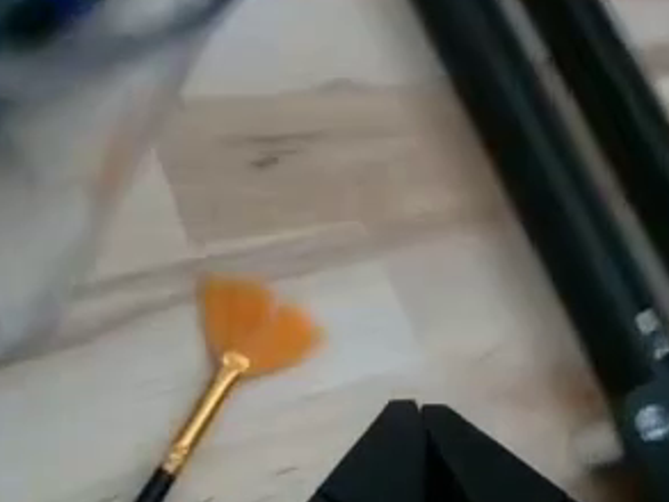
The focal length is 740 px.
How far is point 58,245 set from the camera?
0.568 ft

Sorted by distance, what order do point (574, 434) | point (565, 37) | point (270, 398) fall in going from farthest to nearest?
point (565, 37)
point (574, 434)
point (270, 398)

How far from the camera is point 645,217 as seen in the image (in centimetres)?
25.4

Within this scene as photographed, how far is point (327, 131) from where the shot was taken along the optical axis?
225mm

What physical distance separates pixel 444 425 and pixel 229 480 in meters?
0.084

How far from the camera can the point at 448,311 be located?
0.212 meters

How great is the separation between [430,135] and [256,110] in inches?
2.34

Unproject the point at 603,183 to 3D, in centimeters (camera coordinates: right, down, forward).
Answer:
(9.4, -2.3, 26.0)

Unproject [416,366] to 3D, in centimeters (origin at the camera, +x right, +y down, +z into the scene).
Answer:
(2.2, 3.1, 19.9)

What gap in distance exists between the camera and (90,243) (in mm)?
177

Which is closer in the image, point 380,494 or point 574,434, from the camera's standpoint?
point 380,494

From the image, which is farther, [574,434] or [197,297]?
[574,434]

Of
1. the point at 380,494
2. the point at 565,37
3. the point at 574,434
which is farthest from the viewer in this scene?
the point at 565,37

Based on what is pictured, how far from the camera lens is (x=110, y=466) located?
155mm

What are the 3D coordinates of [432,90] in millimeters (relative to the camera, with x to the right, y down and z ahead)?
(33, -54, 254)

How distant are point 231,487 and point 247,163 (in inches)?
3.48

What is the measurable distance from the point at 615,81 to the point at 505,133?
0.056 m

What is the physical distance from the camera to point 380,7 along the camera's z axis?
26.1 cm

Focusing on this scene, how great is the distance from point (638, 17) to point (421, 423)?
0.963 feet

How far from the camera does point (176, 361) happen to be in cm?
17.2

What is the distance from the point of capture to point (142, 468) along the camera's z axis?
15.8 cm
